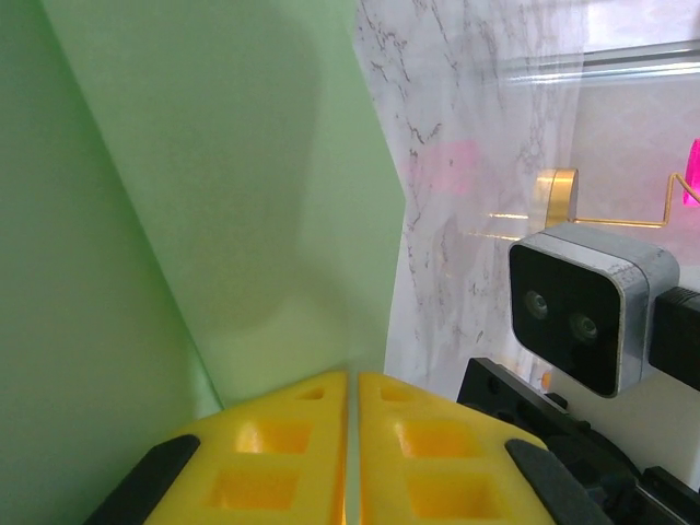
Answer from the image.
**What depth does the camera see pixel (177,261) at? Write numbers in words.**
Seven centimetres.

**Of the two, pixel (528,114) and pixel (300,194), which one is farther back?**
Pixel (528,114).

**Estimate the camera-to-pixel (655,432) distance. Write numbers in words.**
Thirteen centimetres.

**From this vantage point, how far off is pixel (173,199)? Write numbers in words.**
Seven centimetres.

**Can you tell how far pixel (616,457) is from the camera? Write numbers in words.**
Thirteen centimetres.

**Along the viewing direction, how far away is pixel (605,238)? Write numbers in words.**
Thirteen centimetres.

